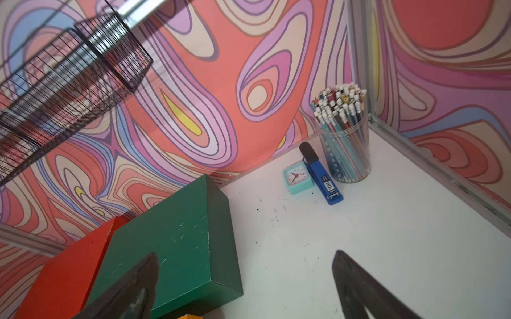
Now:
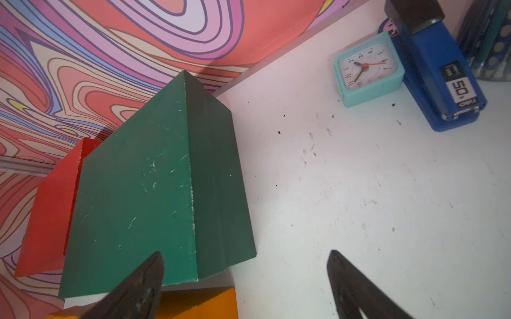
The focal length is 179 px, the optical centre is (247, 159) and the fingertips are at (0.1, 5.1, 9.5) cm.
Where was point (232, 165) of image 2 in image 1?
[228, 230]
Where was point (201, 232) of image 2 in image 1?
[214, 256]
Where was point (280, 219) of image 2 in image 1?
[258, 265]
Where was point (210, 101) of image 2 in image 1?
[217, 191]
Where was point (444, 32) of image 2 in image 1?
[320, 164]
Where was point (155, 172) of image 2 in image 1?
[182, 229]
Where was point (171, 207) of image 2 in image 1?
[193, 245]
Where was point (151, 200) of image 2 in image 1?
[178, 245]
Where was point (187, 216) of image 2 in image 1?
[205, 248]
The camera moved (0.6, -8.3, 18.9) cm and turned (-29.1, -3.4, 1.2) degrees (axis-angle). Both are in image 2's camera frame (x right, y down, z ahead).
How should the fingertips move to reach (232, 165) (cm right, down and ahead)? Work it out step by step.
Match in image 1: (228, 230)
Lens distortion: small, but non-square pixels can throw off triangulation
Estimated depth ≈ 28.4 cm
Right of the camera = (x − centre x) × depth ÷ focal length = (232 − 247) × 28.4 ÷ 179 = -2.4 cm
Down from the camera = (y − centre y) × depth ÷ focal length = (165 − 159) × 28.4 ÷ 179 = 1.0 cm
Offset = (right, down, depth) − fingertips = (-2.4, 1.0, 28.4) − (0.1, 5.1, 9.5) = (-2.5, -4.1, 18.9) cm
Between the fingers? no
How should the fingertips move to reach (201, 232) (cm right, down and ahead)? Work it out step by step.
Match in image 1: (214, 256)
Lens distortion: small
With the camera's turn undone = (214, 256) rotated by (29.1, 3.4, -1.2) degrees = (229, 157)
Disparity in y = 157 − 232 = -75 px
Pixels from centre = 157 − 159 = -2 px
Depth = (focal length × move down − pixels from centre × move ahead) ÷ disparity = (179 × (-8.3) − (-2) × 18.9) ÷ (-75) = (-1485.7 − (-37.8)) ÷ (-75) = -1447.9 ÷ (-75) = 19.3 cm
Right of the camera ≈ -4.9 cm
Down from the camera ≈ 7.4 cm
Offset = (right, down, depth) − fingertips = (-4.9, 7.4, 19.3) − (0.1, 5.1, 9.5) = (-5.0, 2.3, 9.8) cm
Between the fingers? no
